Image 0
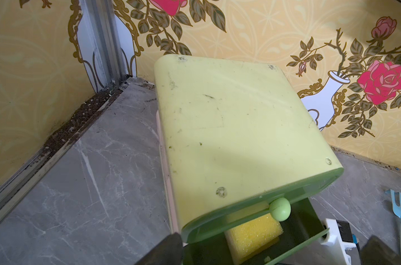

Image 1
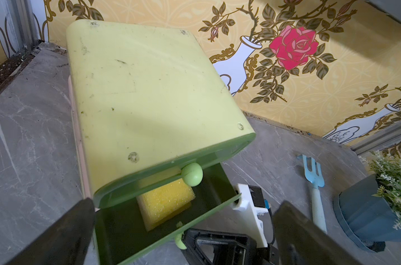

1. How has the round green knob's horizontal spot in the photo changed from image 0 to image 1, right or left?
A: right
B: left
B
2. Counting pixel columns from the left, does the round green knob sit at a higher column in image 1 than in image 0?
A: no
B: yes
A
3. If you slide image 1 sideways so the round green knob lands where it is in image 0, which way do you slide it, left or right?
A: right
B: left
A
